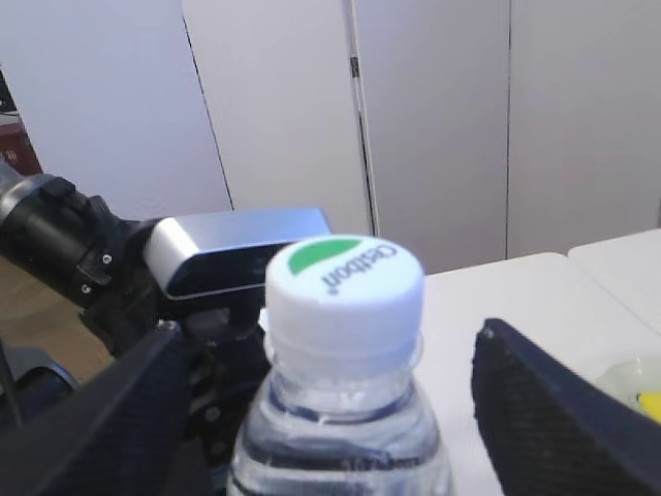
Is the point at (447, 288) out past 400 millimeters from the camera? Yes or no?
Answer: Yes.
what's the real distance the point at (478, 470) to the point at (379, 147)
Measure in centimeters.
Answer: 94.0 centimeters.
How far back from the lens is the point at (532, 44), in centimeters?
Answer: 129.6 centimeters.
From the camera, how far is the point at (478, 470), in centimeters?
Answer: 51.9 centimeters.
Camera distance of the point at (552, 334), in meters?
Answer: 0.684 meters.
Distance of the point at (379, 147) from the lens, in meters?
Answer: 1.338 meters.
